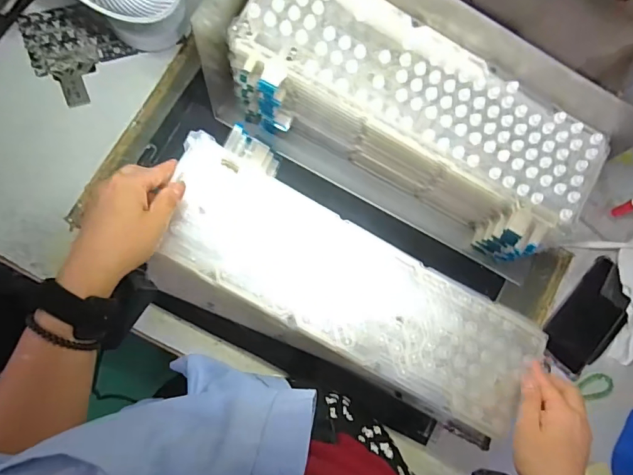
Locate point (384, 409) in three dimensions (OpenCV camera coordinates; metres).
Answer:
(0.087, 0.223, 0.537)

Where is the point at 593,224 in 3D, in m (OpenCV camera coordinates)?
(0.409, -0.015, 0.644)

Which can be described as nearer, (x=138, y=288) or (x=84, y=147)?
(x=138, y=288)

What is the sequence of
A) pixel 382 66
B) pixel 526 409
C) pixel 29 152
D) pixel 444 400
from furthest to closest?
pixel 29 152
pixel 382 66
pixel 444 400
pixel 526 409

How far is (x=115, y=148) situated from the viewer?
59.0 centimetres

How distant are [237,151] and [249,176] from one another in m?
0.027

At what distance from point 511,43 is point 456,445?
0.483m

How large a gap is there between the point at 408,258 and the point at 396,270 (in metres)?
0.019

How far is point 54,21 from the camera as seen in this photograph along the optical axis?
612 mm

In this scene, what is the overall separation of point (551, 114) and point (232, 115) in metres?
0.393

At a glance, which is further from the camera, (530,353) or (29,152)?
(29,152)

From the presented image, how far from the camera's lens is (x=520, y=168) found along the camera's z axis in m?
0.511

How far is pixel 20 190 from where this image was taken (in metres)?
0.562

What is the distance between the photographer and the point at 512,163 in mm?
511

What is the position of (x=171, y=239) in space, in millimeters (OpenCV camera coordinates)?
(-142, 6, 448)

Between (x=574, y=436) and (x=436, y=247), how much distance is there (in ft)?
1.065

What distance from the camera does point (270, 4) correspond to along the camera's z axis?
0.518 meters

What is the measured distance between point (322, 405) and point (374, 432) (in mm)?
63

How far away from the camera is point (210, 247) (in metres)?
0.460

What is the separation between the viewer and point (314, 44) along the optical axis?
1.682 feet

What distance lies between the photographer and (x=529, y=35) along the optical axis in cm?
68.6

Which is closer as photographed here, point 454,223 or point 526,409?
point 526,409

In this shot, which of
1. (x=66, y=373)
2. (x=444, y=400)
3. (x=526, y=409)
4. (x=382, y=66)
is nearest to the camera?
(x=66, y=373)
